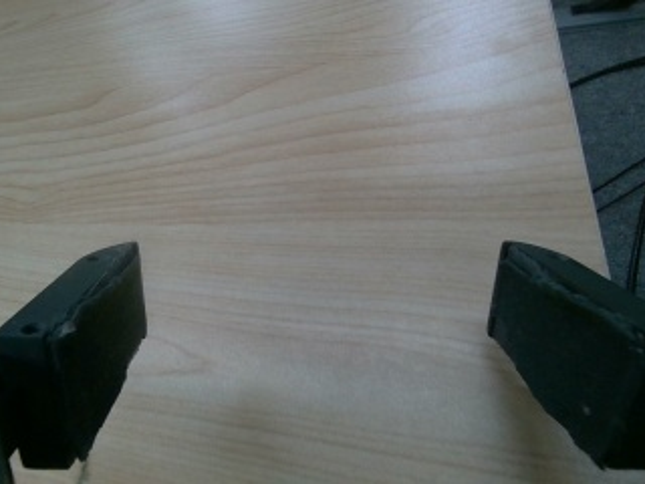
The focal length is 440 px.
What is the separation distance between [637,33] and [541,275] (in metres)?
1.50

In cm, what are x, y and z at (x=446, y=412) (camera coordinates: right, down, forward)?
(2.8, 4.0, 10.4)

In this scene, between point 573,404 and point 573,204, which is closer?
point 573,404

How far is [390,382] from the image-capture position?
0.363 ft

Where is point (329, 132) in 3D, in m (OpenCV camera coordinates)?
(0.002, -0.041, 0.165)

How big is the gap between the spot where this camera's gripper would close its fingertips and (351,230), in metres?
0.03

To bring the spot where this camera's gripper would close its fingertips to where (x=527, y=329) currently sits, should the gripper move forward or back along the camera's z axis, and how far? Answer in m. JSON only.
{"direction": "back", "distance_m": 0.029}

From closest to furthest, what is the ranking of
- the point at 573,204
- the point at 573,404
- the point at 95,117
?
1. the point at 573,404
2. the point at 573,204
3. the point at 95,117

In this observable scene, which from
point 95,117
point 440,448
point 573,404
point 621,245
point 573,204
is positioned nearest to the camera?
point 573,404

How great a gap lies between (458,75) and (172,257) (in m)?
0.12

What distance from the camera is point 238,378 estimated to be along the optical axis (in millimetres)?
118

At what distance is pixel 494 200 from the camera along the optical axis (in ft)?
0.44

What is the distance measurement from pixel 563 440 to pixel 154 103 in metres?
0.20

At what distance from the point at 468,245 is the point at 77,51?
9.95 inches

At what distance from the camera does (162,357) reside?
125mm

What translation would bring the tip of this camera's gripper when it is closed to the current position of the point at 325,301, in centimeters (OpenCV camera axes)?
(0.3, 1.1, 1.3)

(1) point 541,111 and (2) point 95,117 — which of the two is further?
(2) point 95,117

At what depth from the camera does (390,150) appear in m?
0.15

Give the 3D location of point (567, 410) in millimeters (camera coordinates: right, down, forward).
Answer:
(39, 27, 75)

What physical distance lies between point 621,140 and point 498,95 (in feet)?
3.63

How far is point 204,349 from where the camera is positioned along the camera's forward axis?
124mm

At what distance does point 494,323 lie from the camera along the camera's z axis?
0.364 ft

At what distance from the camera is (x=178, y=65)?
0.708 ft

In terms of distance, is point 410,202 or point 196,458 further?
point 410,202

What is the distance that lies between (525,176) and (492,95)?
38 millimetres

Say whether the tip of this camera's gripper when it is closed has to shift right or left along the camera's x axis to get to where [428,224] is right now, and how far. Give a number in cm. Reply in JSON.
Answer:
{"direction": "right", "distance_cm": 3.3}

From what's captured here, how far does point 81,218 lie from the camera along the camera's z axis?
0.17 meters
